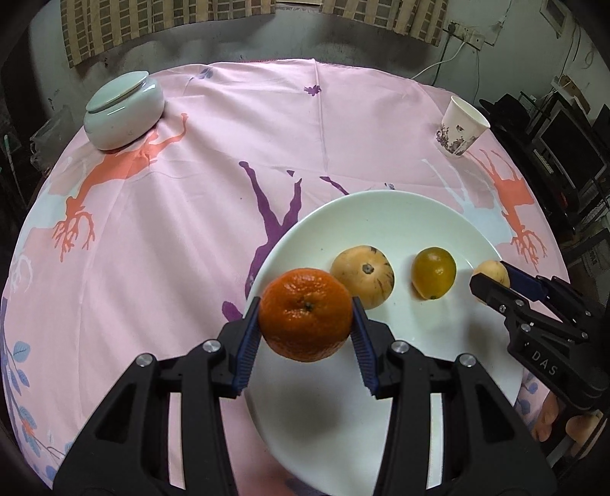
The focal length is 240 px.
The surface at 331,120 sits thirty centimetres from the camera.
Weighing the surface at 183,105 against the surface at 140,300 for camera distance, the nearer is the surface at 140,300.
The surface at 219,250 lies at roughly nineteen centimetres from the camera.
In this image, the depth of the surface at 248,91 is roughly thirty-one centimetres.
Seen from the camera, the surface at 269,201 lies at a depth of twenty-one centimetres.
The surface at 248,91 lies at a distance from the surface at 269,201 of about twenty-three centimetres.
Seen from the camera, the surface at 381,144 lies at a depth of twenty-eight centimetres.
